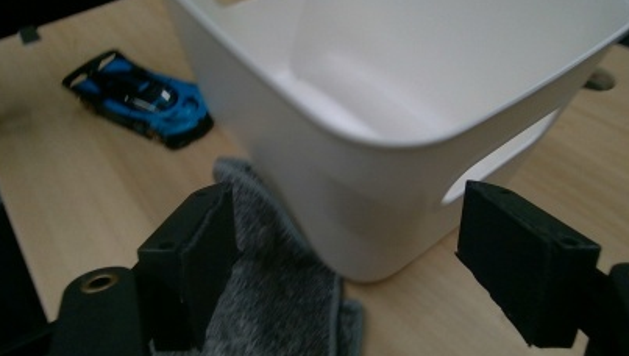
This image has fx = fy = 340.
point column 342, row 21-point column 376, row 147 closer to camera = point column 376, row 147
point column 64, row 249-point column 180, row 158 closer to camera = point column 64, row 249
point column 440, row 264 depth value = 9.8 inches
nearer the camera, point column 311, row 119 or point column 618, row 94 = point column 311, row 119
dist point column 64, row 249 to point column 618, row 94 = 21.6 inches
